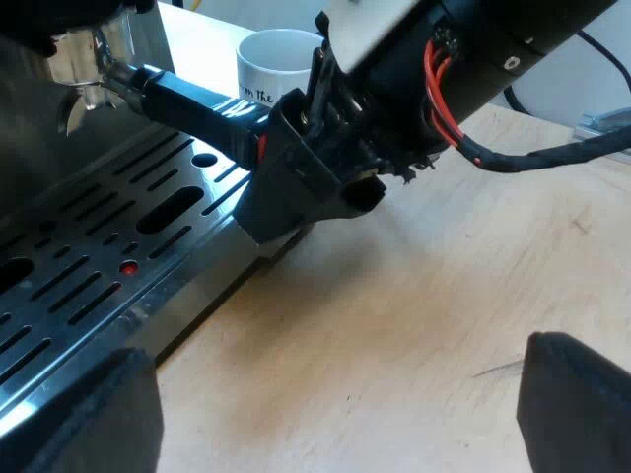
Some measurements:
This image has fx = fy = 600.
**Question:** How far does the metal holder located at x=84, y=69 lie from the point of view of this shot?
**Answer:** 31.1 cm.

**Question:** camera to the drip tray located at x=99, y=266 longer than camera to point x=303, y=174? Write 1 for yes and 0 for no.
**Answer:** 1

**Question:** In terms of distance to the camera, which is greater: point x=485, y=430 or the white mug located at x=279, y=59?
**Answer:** The white mug located at x=279, y=59.

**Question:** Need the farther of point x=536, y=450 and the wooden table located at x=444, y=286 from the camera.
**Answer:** The wooden table located at x=444, y=286.

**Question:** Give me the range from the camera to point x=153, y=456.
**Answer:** 11.6 cm.

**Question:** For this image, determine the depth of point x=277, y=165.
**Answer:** 25.6 cm.

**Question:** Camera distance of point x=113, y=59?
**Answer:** 32.0 cm.

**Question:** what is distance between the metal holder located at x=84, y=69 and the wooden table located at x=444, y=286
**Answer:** 27.3 cm.

